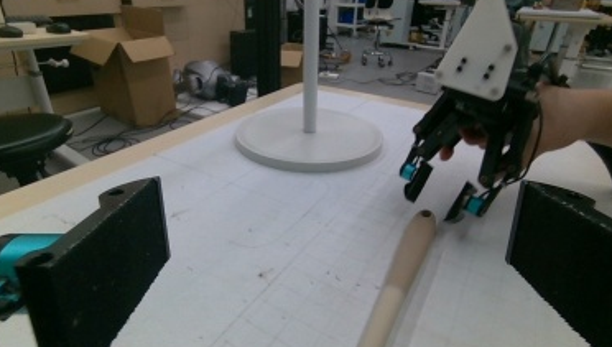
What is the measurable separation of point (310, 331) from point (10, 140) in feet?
3.577

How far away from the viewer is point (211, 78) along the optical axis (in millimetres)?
2494

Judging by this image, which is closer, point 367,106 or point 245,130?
point 245,130

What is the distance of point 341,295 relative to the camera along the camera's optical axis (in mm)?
263

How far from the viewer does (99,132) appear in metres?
2.090

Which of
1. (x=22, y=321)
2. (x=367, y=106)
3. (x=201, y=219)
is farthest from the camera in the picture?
(x=367, y=106)

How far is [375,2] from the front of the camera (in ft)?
12.285

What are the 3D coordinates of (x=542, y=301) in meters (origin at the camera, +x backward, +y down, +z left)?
(-0.264, 0.095, -0.174)

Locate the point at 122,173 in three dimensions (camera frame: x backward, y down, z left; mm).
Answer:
(-412, 0, 214)

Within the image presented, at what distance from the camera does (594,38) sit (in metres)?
3.628

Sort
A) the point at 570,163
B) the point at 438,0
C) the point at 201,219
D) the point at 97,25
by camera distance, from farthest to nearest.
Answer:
the point at 438,0 → the point at 97,25 → the point at 570,163 → the point at 201,219

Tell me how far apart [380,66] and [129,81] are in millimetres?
2430

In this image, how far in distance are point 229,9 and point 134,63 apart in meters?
1.327

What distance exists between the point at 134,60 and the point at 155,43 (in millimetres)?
178

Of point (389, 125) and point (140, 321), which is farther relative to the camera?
point (389, 125)

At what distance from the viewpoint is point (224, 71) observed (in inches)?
101.31

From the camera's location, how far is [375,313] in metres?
0.250

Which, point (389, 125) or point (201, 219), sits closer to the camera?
point (201, 219)

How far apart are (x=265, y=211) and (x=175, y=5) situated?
2723 mm

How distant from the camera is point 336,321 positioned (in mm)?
243

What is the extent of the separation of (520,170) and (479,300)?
4.30 inches

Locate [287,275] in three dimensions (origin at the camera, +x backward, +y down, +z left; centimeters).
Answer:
(-27.9, 8.0, 1.5)

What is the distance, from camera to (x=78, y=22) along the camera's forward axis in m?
2.152
